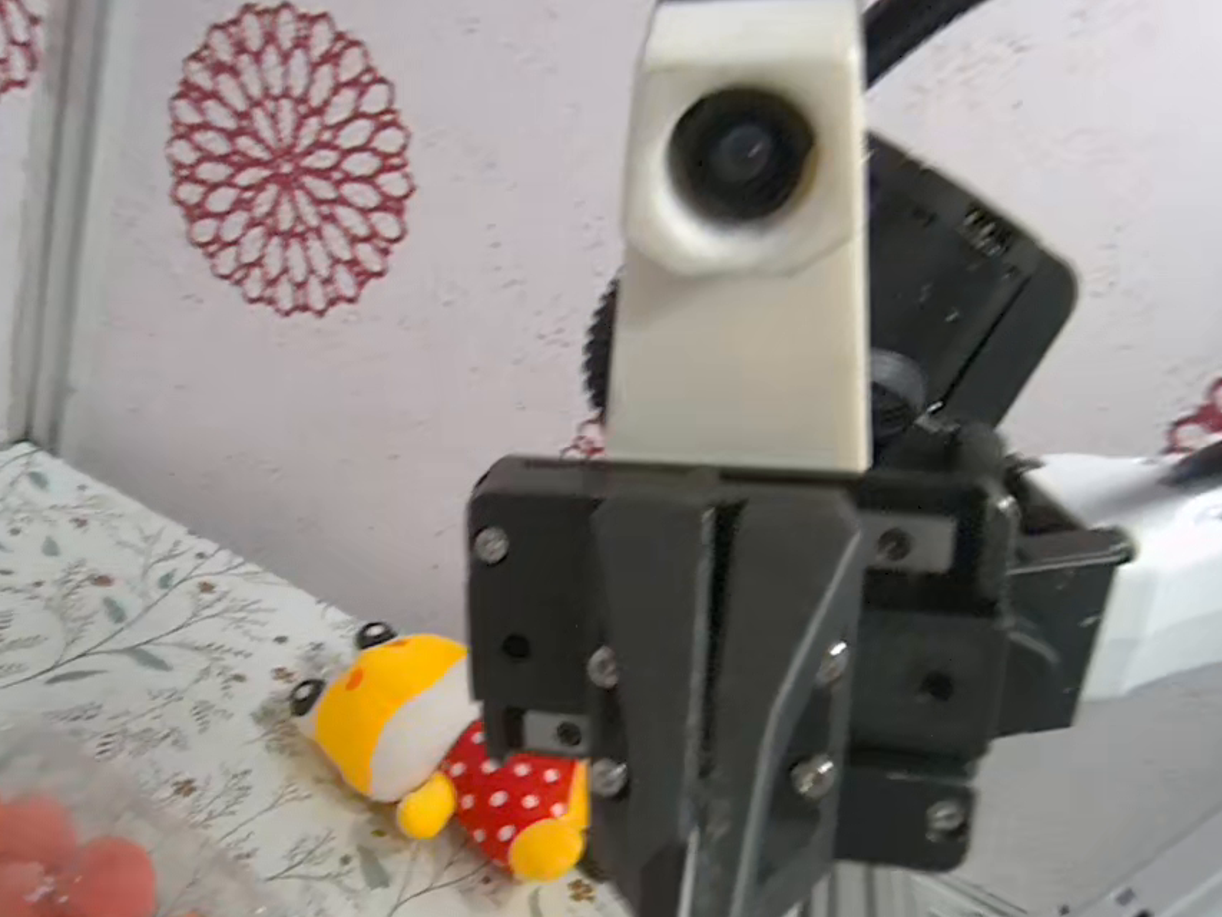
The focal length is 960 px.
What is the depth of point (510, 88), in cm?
65.2
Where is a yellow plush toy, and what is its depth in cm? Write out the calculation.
Pixel: (390, 719)
Edge pixels: (352, 663), (568, 872)
Span in the image = √((568 - 352)² + (872 - 663)²) = 301 px
True span ≈ 17.6 cm
Depth = focal length · true span / span in the image = 960 · 17.6 / 301 = 56.1 cm
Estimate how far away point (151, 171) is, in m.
0.760
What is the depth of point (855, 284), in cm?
15.5
